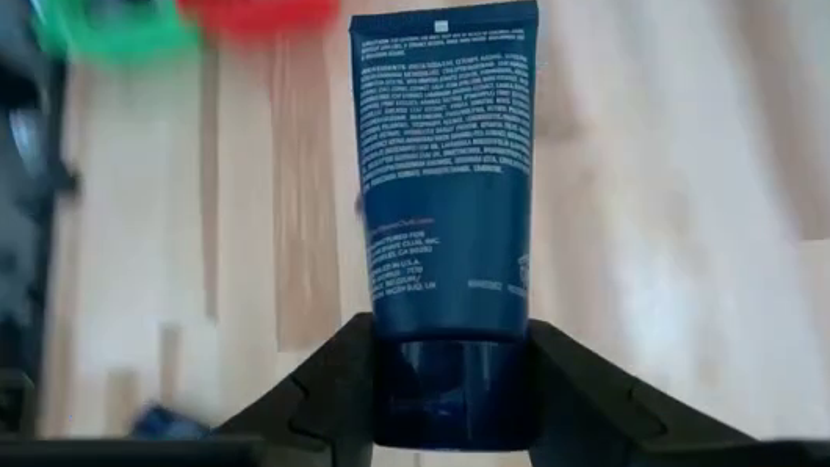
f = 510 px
[request] Looking at the dark blue tube, how wide is it?
A: 3.2 cm B: 1.7 cm
[reply] A
[request] Looking at this photo, what's the depth of the dark blue tube?
A: 10.8 cm B: 47.3 cm C: 22.6 cm
[reply] A
[request] Estimate the physical length of the dark blue tube from the picture.
A: 4.9 cm B: 9.1 cm C: 17.2 cm D: 32.4 cm
[reply] B
